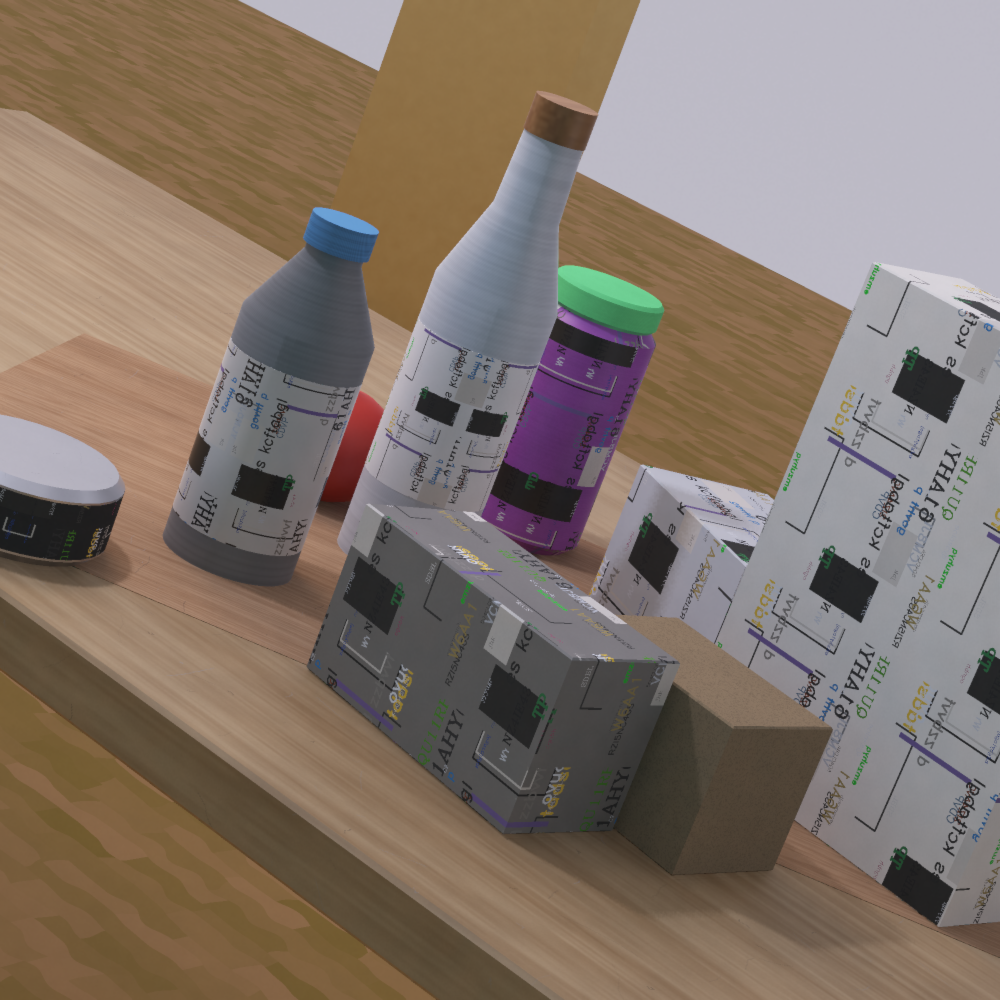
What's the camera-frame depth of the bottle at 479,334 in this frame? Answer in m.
1.23
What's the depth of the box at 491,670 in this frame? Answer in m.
1.04
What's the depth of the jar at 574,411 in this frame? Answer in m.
1.35
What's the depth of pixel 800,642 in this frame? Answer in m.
1.15
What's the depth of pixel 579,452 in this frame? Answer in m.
1.35
